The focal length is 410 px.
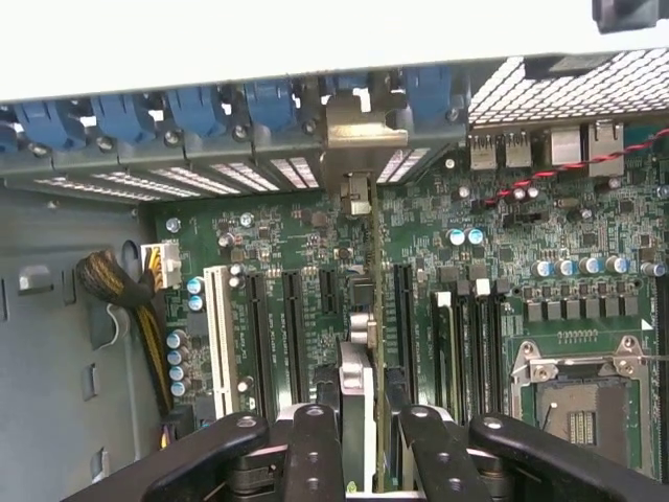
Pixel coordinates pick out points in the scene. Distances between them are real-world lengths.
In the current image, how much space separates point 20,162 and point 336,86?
97 millimetres

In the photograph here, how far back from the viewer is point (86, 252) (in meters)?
0.18

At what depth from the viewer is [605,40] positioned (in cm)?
7.7

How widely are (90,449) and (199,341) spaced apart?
0.240 ft

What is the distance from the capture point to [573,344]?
22.6 cm

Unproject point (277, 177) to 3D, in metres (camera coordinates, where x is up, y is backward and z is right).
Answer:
(0.033, -0.170, -0.023)

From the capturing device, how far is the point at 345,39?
77 mm

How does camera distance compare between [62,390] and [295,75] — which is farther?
[62,390]

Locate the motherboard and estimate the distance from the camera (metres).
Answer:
(303, 242), 0.229 metres

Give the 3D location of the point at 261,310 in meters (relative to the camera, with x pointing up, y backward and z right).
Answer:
(-0.030, -0.227, -0.039)

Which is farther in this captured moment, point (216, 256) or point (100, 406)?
point (216, 256)

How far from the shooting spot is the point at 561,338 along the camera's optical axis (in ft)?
0.74

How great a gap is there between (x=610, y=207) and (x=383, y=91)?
0.18 metres

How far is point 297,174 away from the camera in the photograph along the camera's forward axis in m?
0.17

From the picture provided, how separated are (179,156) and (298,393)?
15.5cm

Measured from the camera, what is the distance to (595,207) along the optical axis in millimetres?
223

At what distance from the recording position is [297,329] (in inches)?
8.95

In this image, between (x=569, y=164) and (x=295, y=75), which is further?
(x=569, y=164)
